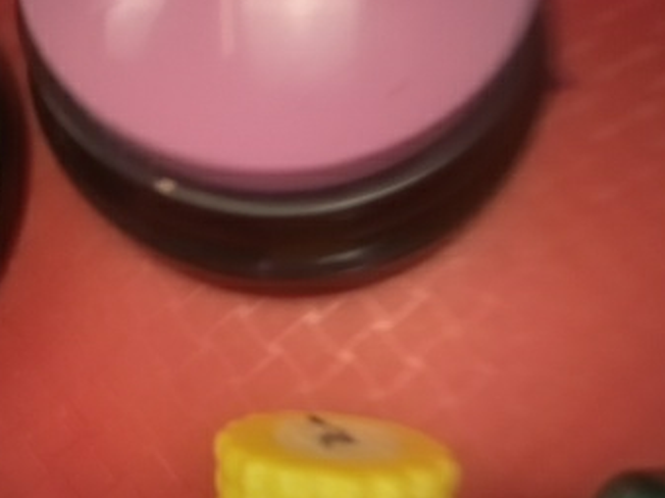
<question>Say which is more distant from the camera: the spot at 259,36 or the spot at 558,259.</question>
<answer>The spot at 558,259</answer>
<question>Distance of the pink-topped button near 277,28 from the lens?</question>
<answer>3 inches</answer>
<question>If I'm looking through this camera, how far away is the spot at 36,116?</question>
<answer>5 inches</answer>
<question>What distance is the spot at 426,351 from the camera at?</question>
<answer>4 inches</answer>
<question>From this vantage point, how far off is the spot at 491,210?</question>
<answer>4 inches</answer>
<question>Guess how far the spot at 583,222 is from the lens.</question>
<answer>4 inches</answer>
